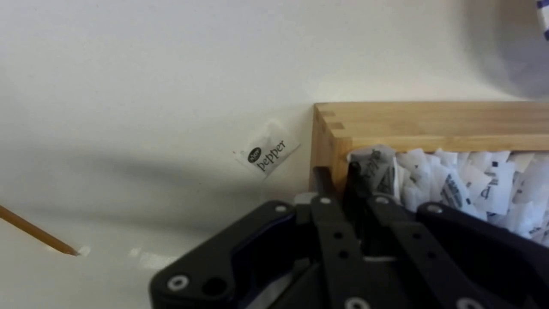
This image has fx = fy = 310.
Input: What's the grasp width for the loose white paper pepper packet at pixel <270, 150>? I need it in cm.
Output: 4
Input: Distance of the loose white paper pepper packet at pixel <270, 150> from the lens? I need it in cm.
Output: 21
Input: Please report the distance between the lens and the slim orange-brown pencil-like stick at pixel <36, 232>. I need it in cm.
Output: 23
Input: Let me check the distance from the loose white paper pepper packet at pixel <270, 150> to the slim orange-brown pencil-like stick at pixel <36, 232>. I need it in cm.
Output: 18
